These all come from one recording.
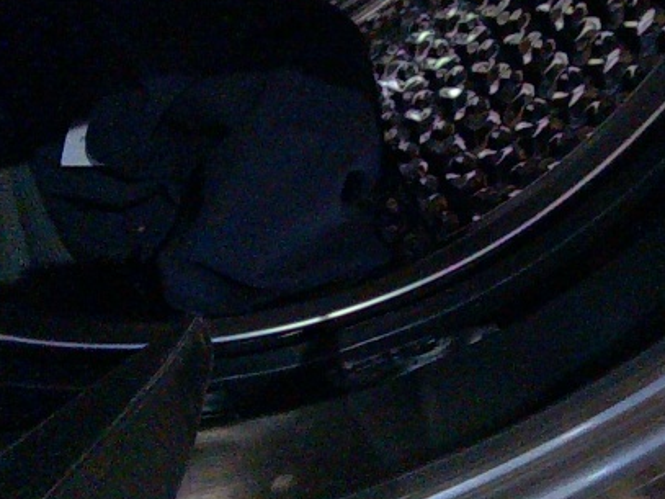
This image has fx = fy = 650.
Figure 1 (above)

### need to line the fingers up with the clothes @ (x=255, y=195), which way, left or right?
left

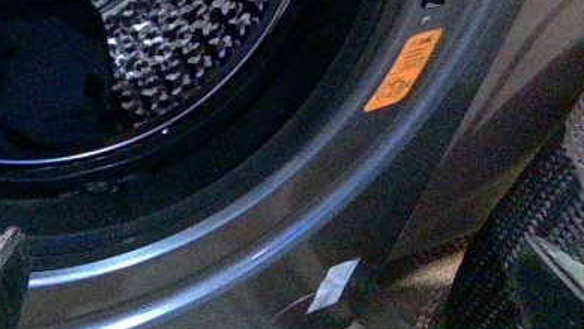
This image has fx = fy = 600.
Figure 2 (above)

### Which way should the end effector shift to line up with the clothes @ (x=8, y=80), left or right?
left

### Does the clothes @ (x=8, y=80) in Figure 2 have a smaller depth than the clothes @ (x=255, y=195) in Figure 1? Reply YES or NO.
NO

